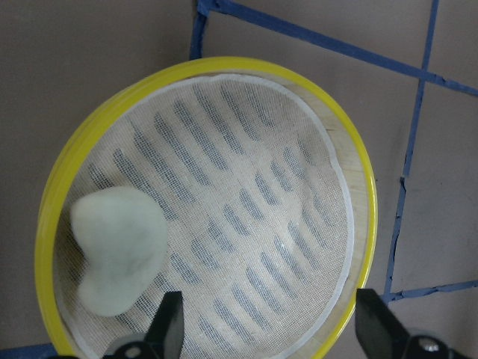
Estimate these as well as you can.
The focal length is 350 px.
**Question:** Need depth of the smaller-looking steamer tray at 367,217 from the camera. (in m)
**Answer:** Approx. 0.264 meters

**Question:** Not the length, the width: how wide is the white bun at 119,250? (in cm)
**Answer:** Approx. 4.7 centimeters

